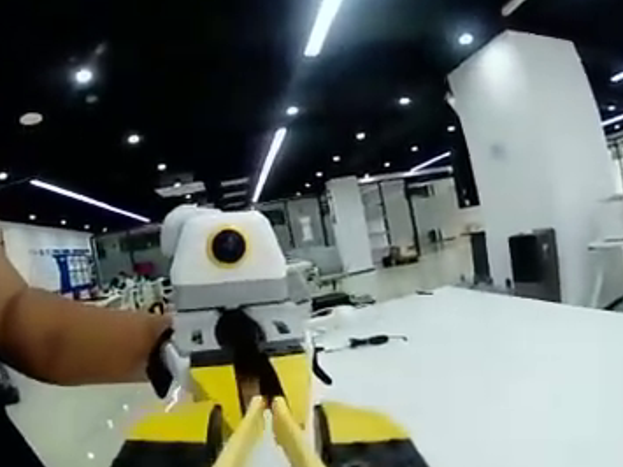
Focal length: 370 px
lens-to-white table @ <558, 399> distance - 0.6 metres
dist the white table @ <558, 399> to the point at <213, 436> - 0.8 metres
depth reading for the point at <534, 6> - 2.3 metres
the point at <523, 362> to the point at <120, 281> straight line - 5.7 metres
the point at <286, 218> depth (from camera) - 5.5 metres
distance camera to the point at <523, 362> - 0.8 metres
the point at <120, 281> to the point at <471, 78> depth separation - 2.2 metres
the point at <479, 157> depth estimate - 3.3 metres
